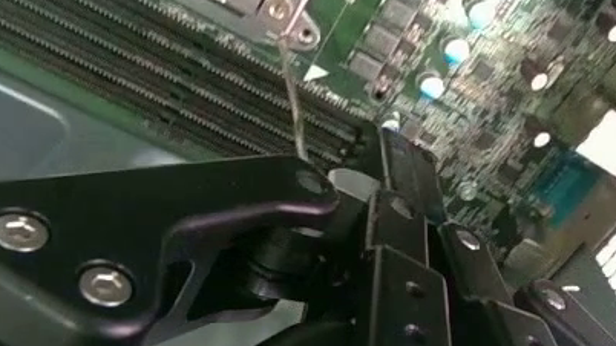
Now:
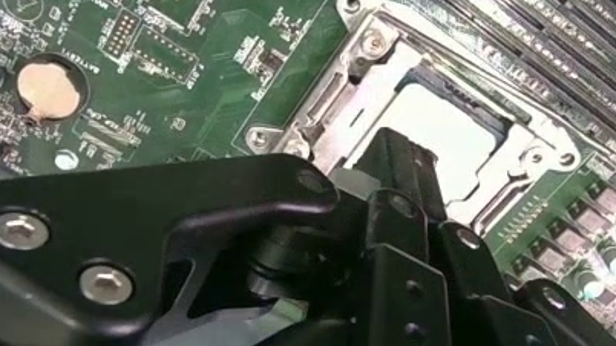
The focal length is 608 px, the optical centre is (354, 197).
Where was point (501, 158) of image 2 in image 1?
out of view
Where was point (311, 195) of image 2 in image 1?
on the gripper
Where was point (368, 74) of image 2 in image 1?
out of view
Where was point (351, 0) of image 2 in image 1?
out of view
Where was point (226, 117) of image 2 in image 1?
out of view
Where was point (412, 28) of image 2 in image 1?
out of view
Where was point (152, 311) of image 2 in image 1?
on the gripper
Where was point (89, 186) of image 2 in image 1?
on the gripper
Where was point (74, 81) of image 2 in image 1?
out of view
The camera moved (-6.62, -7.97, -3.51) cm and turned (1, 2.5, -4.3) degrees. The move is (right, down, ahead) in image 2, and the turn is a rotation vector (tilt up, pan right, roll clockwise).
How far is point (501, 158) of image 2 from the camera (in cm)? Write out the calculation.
Same point in image 1: out of view, so can't triangulate
Estimated depth ≈ 21.4 cm
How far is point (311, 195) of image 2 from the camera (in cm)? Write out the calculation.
Same point in image 1: it moves with the camera, so can't triangulate
Estimated depth ≈ 10.8 cm
